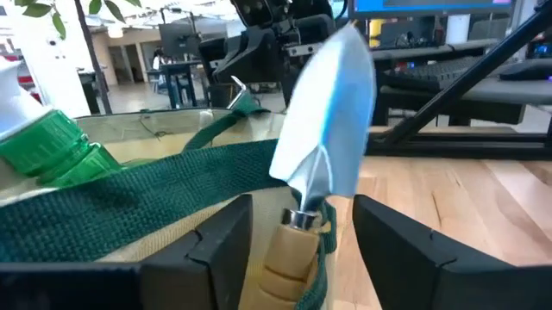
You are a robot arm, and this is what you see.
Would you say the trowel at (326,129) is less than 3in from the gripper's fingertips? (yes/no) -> Yes.
